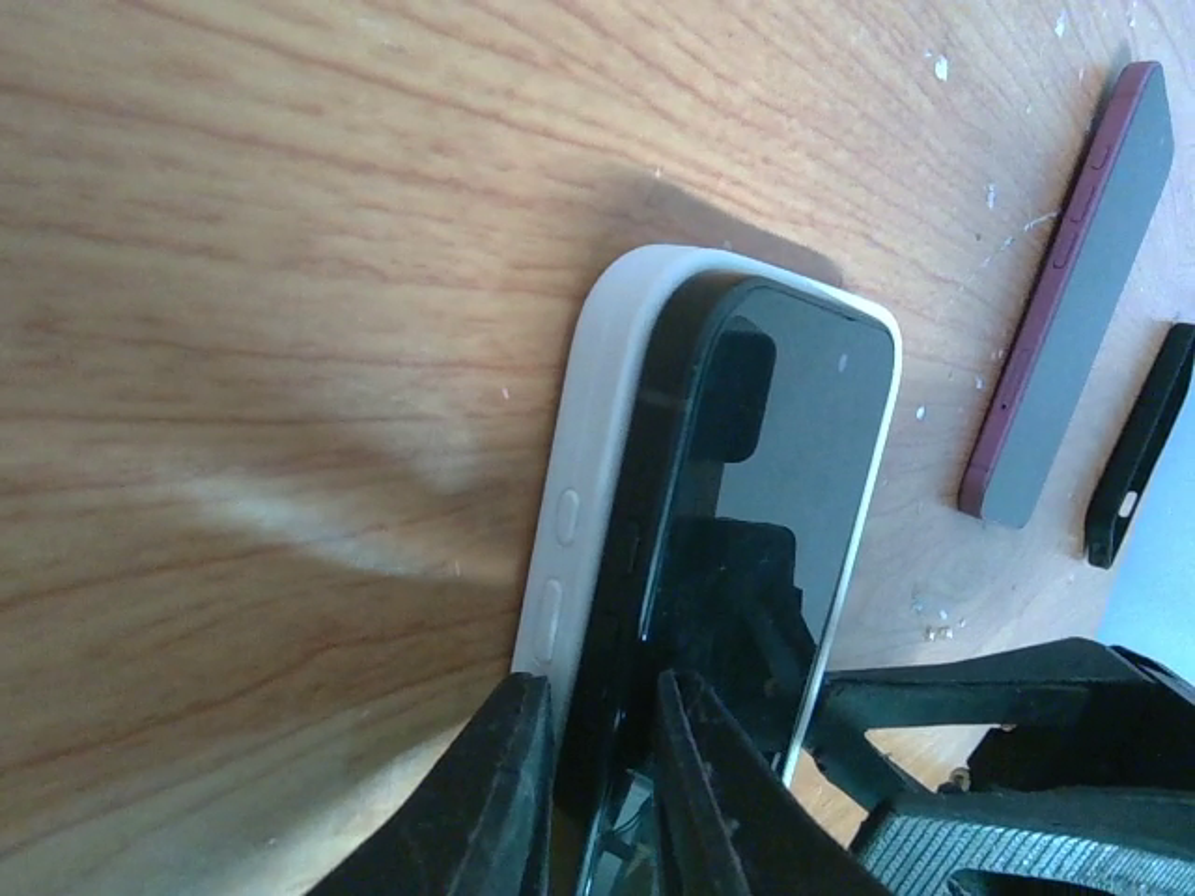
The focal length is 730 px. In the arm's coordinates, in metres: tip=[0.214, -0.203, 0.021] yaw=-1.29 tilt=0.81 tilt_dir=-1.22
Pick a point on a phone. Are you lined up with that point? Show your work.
Phone: pixel (1102, 228)
Spot straight below the gripper: (601, 717)
Offset right in the picture ~ 0.225 m
Offset up in the picture ~ 0.045 m
Picture right, in the arm's axes = (cos(yaw), sin(yaw)) = (cos(-1.29), sin(-1.29)) = (0.277, -0.961)
Picture up, in the arm's axes = (-sin(yaw), cos(yaw)) = (0.961, 0.277)
Move = offset right * picture right + offset up * picture up = 0.225 * (0.277, -0.961) + 0.045 * (0.961, 0.277) = (0.106, -0.204) m
Goal = tip + move = (0.214, -0.203) + (0.106, -0.204) = (0.320, -0.407) m
Distance to move = sqrt(0.106**2 + (-0.204)**2) = 0.230 m
Lined up (within 0.02 m)? 0.230 >= 0.02, so no
